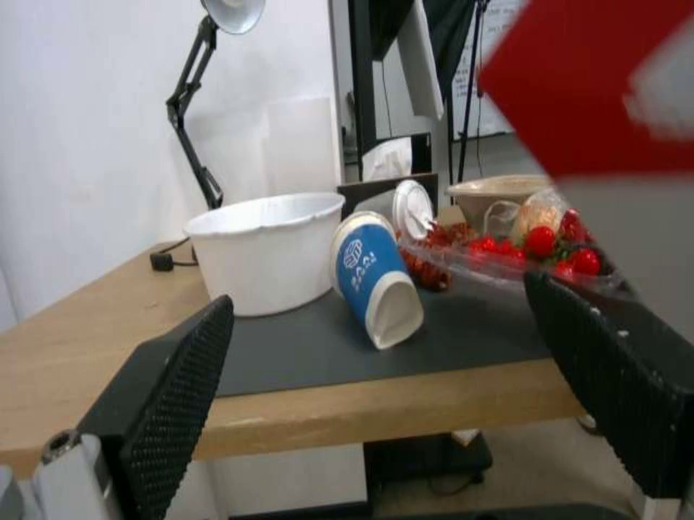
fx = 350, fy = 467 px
The picture puts the spot at pixel <17, 175> at a depth of 86 cm.
Checking the spot at pixel <547, 463> against the spot at pixel <97, 425>, the one with less depth is the spot at pixel <97, 425>.
Between the spot at pixel <457, 152> and the spot at pixel <9, 88>, the lens is nearest to the spot at pixel <9, 88>.
The real-world distance between the spot at pixel <9, 88> and the spot at pixel <405, 468> is approximately 131 cm.
The picture puts the spot at pixel <400, 404> at a depth of 27 cm.
The distance between the lens and the spot at pixel <405, 468> is 114 cm.
